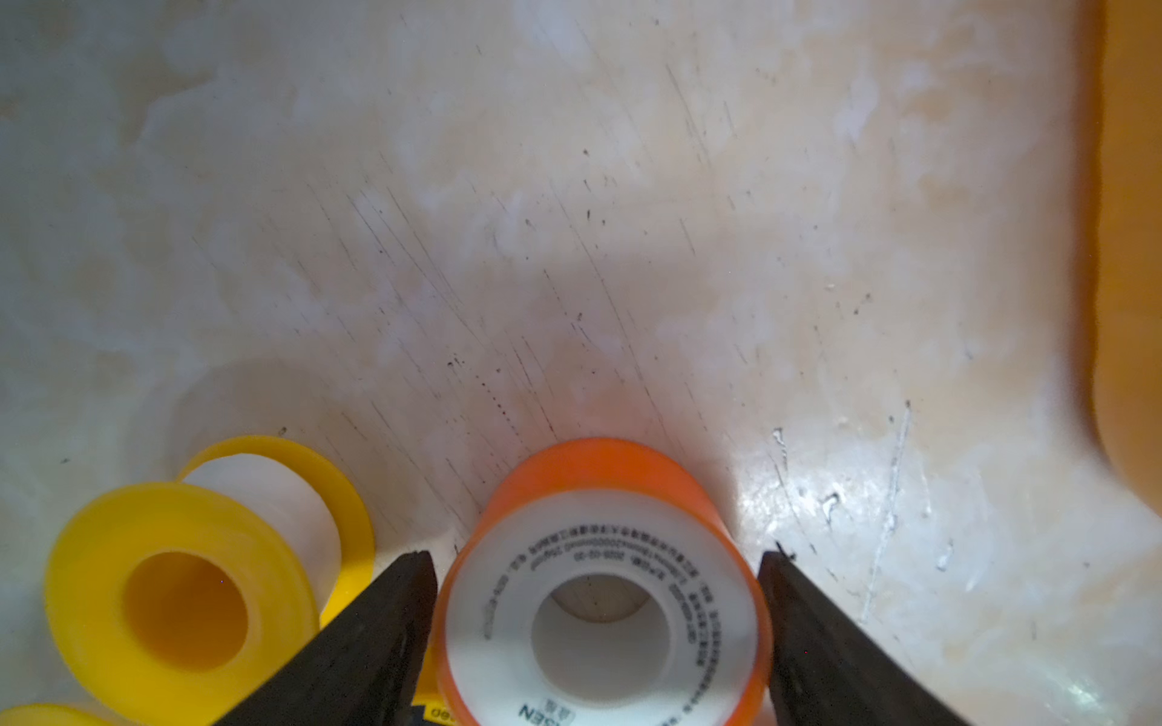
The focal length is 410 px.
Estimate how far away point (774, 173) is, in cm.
9.2
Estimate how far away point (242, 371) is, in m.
0.101
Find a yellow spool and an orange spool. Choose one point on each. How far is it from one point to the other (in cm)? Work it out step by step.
Yellow spool: pixel (177, 603), depth ≈ 9.4 cm
Orange spool: pixel (603, 479), depth ≈ 7.9 cm
Gap in the image plane ≈ 10.3 cm
Depth gap = 9.4 - 7.9 = 1.5 cm
Straight-line distance = √(gap in the image plane² + depth gap²) = √(10.3² + 1.5²) = 10.4 cm
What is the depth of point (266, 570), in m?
0.082
